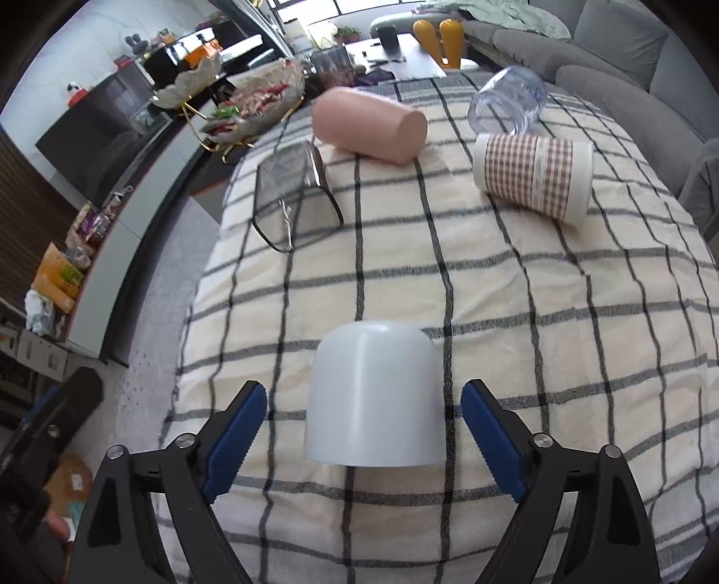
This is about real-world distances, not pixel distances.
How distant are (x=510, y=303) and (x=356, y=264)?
0.116 meters

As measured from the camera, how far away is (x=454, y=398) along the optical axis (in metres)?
0.151

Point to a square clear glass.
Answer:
(295,197)

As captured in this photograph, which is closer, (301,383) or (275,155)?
(301,383)

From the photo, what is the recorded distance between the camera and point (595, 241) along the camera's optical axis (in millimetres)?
160

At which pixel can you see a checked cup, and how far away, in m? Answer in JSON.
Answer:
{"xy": [534, 175], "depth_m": 0.150}

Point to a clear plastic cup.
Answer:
(508, 101)

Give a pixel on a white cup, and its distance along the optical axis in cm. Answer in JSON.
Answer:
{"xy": [372, 399], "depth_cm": 10.7}

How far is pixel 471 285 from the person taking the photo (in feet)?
0.583

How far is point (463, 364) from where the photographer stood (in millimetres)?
158

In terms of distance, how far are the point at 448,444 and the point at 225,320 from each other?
0.665 ft

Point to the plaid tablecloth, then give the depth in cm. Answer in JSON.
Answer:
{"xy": [516, 292], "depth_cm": 16.6}

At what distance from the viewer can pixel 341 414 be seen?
0.349 feet

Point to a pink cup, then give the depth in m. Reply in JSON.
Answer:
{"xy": [369, 123], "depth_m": 0.214}

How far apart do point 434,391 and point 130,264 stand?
1.545m

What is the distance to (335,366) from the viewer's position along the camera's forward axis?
118 millimetres

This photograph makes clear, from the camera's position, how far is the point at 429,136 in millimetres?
259

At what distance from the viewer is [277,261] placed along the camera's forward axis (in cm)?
23.5

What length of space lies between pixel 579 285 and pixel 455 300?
0.316 feet

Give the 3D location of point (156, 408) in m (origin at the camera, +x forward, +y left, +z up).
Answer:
(0.826, 0.829, -0.397)

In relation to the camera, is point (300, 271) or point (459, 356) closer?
point (459, 356)

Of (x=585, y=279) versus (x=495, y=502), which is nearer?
(x=495, y=502)

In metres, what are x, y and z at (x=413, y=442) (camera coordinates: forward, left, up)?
(0.102, -0.020, -0.054)
